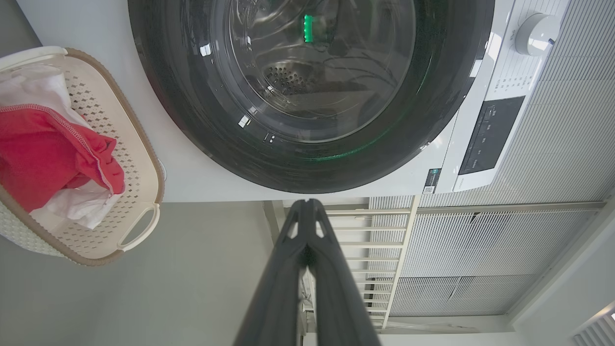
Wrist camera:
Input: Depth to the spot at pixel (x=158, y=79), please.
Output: 34.8 cm.
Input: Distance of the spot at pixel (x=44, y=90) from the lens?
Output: 30.4 cm.
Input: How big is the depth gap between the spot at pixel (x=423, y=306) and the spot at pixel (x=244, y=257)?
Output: 120.1 cm.
